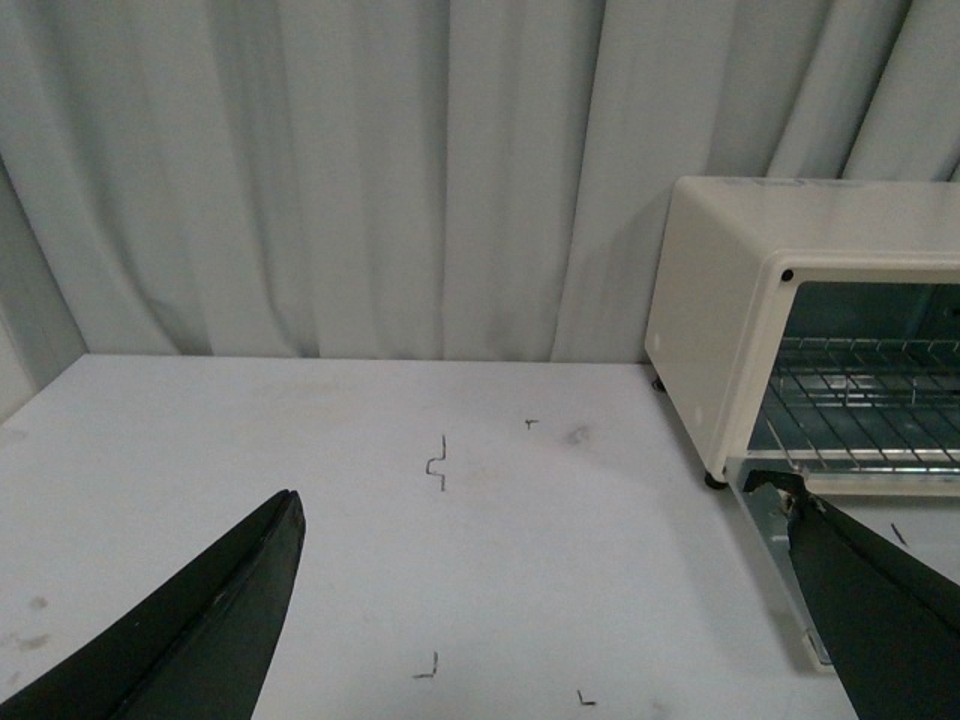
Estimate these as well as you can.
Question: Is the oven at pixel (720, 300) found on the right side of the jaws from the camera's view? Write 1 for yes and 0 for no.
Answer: 1

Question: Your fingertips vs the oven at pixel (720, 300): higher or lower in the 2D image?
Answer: In the 2D image, the fingertips appear lower than the oven at pixel (720, 300).

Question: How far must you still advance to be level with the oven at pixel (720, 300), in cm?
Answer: About 31.4 centimeters along the axis.

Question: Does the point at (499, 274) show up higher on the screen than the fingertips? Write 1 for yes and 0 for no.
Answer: 1.

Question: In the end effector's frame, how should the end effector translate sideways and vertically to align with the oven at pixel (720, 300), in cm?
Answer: You'd move 16.3 centimeters to the right and 10.1 centimeters down.

